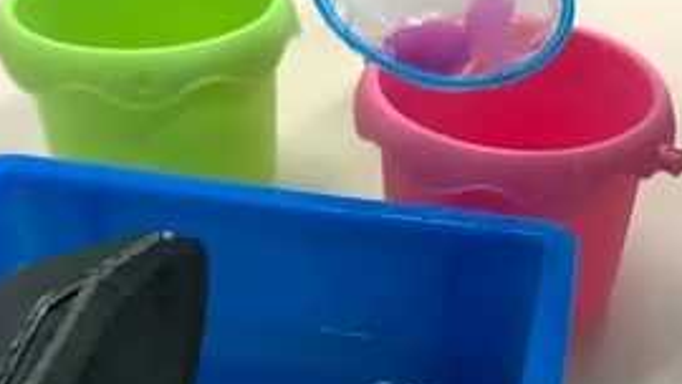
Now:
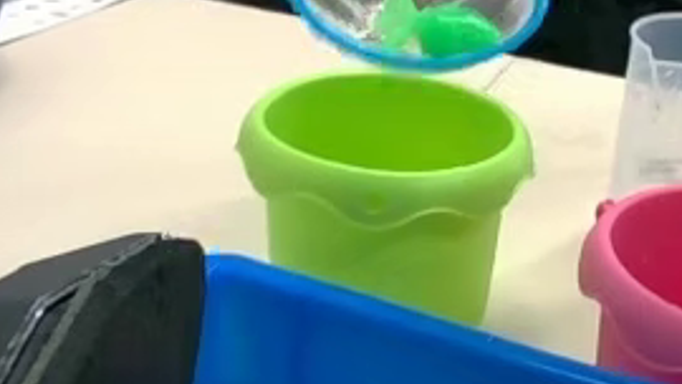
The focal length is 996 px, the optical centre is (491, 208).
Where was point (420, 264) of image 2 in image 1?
[203, 134]
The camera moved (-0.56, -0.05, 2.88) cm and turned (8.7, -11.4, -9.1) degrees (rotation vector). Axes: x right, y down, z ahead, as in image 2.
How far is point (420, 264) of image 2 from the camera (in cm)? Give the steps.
In image 1: (203, 134)
Lens distortion: small
Corrected for the turn = (203, 134) rotated by (-8.7, 11.4, 9.1) degrees = (411, 258)
Parallax in x = 411 − 420 = -9 px, too small to triangulate
Depth by eye ≈ 38.7 cm
